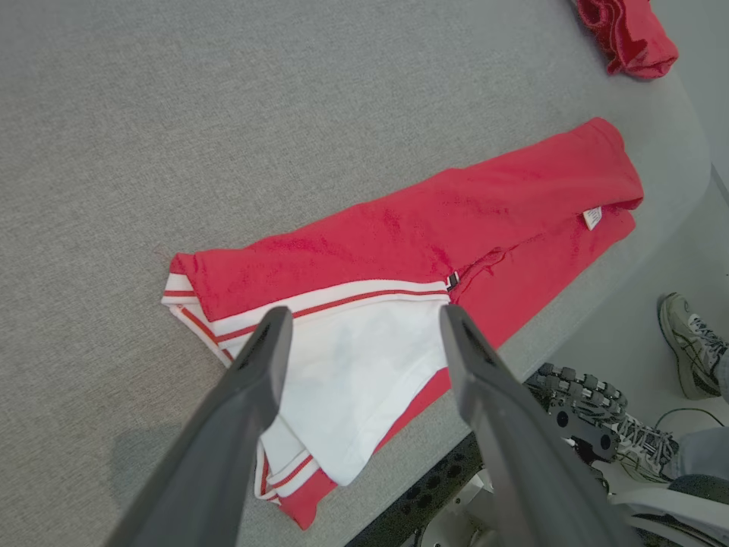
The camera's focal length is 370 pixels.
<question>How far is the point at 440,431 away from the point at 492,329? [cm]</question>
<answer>Around 9.2 centimetres</answer>
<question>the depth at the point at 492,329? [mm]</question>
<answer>Around 312 millimetres</answer>
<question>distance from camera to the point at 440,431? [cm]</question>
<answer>Around 30.1 centimetres</answer>
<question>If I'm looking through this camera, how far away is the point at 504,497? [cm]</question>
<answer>Around 6.5 centimetres</answer>
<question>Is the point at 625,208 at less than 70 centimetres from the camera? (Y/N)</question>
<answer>Y</answer>
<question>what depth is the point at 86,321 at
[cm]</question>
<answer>Around 21.7 centimetres</answer>
